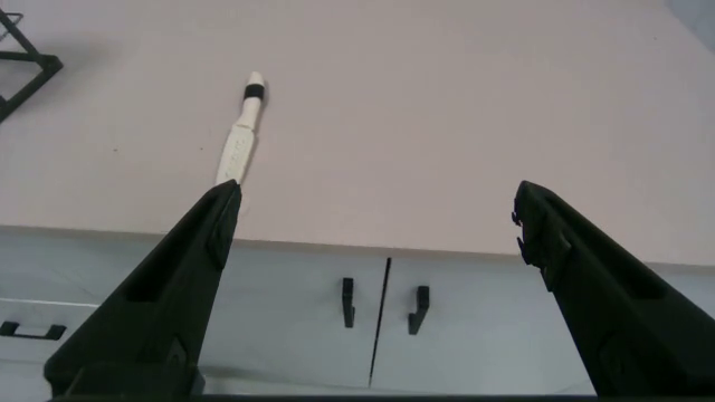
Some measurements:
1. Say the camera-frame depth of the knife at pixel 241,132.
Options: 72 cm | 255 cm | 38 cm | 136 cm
38 cm
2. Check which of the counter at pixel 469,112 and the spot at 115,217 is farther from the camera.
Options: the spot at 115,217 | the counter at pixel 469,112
the counter at pixel 469,112
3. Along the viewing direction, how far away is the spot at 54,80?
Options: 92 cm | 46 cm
46 cm
